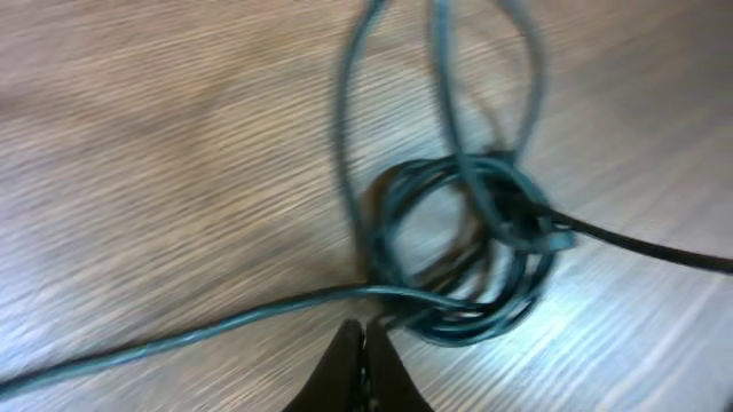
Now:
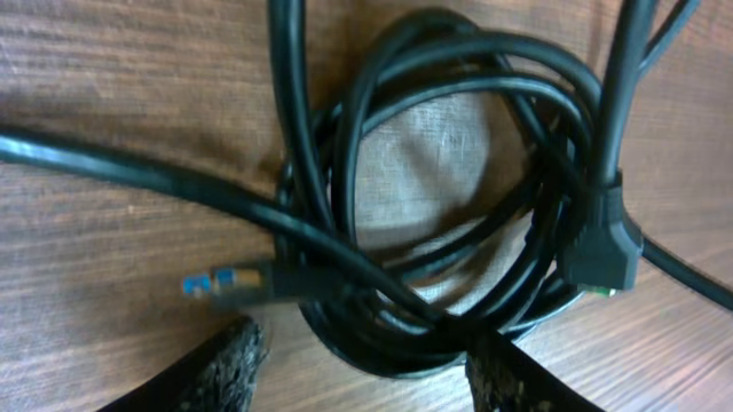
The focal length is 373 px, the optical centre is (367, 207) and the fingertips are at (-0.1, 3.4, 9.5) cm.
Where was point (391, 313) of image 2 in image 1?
[453, 313]
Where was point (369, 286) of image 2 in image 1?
[431, 305]
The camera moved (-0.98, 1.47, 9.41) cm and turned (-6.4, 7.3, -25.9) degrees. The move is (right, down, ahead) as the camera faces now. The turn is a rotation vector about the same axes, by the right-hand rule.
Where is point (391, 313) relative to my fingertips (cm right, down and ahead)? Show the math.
In image 1: (453, 313)
Lens distortion: small
With the camera's turn undone = (453, 313) rotated by (6.4, -7.3, 25.9) degrees = (361, 285)
Shift in x = 361 - 391 = -30 px
Pixels from centre = 361 - 367 = -6 px
Depth = (focal length * move right - pixels from centre * move ahead) / shift = (373 * (-0.98) - (-6) * 9.41) / (-30) = (-365.54 - (-56.46)) / (-30) = -309.08 / (-30) = 10.3 cm
Right of the camera = (x - centre x) * depth / focal length = (391 - 367) * 10.3 / 373 = 0.7 cm
Down from the camera = (y - centre y) * depth / focal length = (313 - 207) * 10.3 / 373 = 2.9 cm
Offset = (right, down, depth) - fingertips = (0.7, 2.9, 10.3) - (-0.1, 3.4, 9.5) = (0.8, -0.5, 0.8) cm
Between the fingers? maybe
